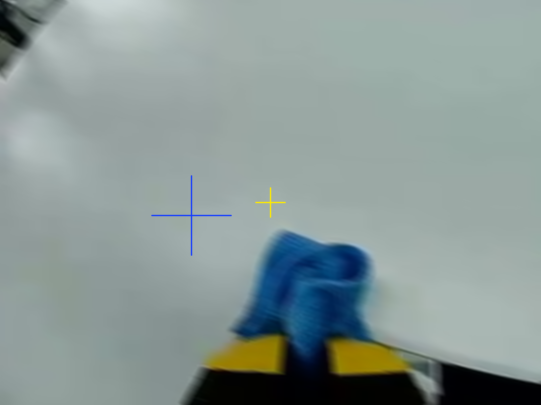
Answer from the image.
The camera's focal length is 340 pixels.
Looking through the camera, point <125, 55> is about 11.6 inches away.
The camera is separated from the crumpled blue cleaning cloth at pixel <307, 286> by 4.2 inches.
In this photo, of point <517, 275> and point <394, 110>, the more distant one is point <394, 110>.
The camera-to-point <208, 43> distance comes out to 10.0 inches.
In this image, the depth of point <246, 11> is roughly 10.2 inches.
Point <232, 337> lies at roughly 6.0 inches from the camera.
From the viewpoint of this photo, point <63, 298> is 7.7 inches away.
